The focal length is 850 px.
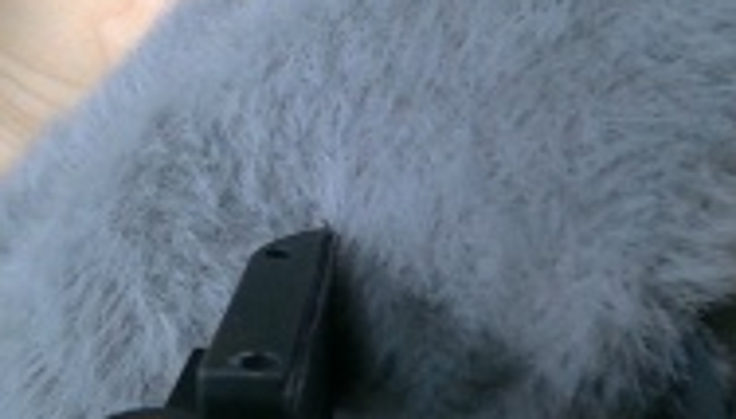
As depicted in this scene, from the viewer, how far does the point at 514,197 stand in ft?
0.307

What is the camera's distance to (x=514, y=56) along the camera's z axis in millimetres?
99

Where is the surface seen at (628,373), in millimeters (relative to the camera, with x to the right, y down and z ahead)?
(26, 16, 83)

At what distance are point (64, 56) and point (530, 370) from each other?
7.70 inches

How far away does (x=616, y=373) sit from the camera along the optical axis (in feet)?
0.275

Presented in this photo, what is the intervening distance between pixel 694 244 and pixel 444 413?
32 millimetres

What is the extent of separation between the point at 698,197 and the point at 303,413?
0.045 meters

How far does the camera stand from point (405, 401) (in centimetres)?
9.5

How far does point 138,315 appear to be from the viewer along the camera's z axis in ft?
0.391

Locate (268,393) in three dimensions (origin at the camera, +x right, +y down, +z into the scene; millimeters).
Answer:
(-8, 15, 70)

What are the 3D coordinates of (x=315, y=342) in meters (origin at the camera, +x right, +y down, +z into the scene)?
(-0.005, 0.013, 0.081)

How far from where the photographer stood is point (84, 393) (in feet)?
0.380

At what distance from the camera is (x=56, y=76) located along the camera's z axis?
0.242 meters

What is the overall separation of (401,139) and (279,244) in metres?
0.020

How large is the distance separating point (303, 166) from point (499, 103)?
3.1 cm

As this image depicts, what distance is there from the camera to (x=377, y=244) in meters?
0.102

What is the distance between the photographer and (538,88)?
96 mm
